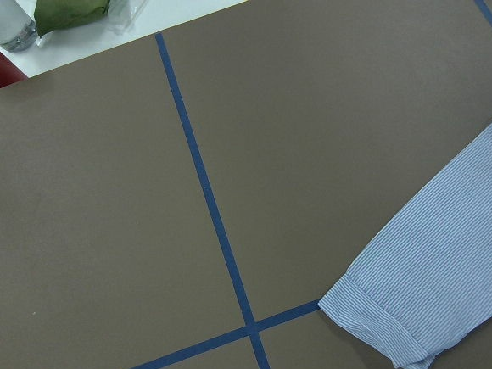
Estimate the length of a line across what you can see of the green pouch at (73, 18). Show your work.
Real span: about 10.3 cm
Opposite edges: (35, 18), (100, 18)
Span in pixels = 100 - 35 = 65 px
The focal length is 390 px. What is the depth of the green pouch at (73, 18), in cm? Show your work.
Distance from the camera = focal length * real span / span in pixels = 390 * 10.3 / 65 = 61.8 cm
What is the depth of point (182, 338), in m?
0.400
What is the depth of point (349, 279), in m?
0.400
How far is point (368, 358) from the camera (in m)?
0.380
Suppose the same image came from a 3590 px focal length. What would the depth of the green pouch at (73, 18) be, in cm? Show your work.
Distance from the camera = focal length * real span / span in pixels = 3590 * 10.3 / 65 = 568.9 cm
